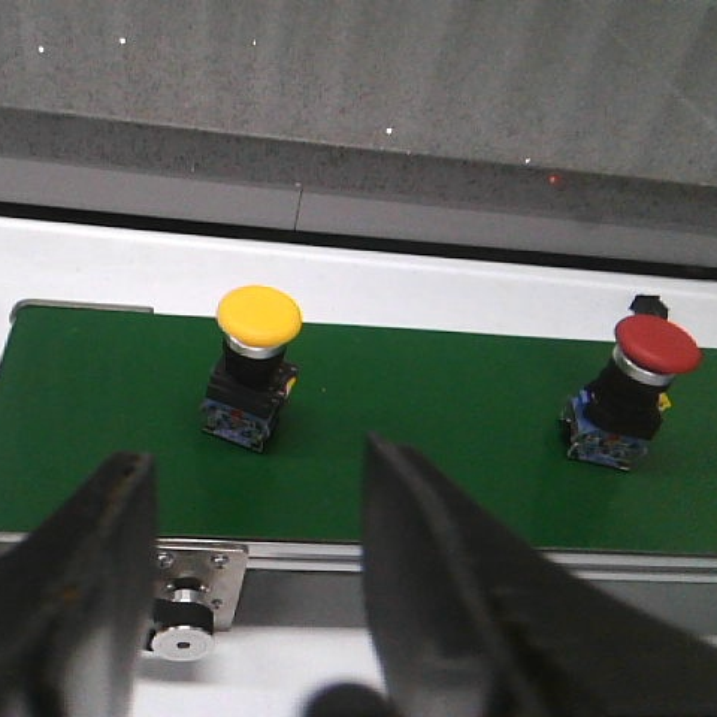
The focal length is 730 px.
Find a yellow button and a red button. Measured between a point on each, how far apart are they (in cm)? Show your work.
Yellow button: pixel (260, 317), depth ≈ 32.4 cm
Red button: pixel (652, 342), depth ≈ 35.5 cm
Offset in the image plane ≈ 18.8 cm
Depth offset = 35.5 − 32.4 = 3.1 cm
Straight-line distance = √(offset in the image plane² + depth offset²) = √(18.8² + 3.1²) = 19.1 cm
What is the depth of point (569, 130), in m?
0.57
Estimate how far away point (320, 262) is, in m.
0.61
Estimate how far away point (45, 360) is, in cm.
38.9
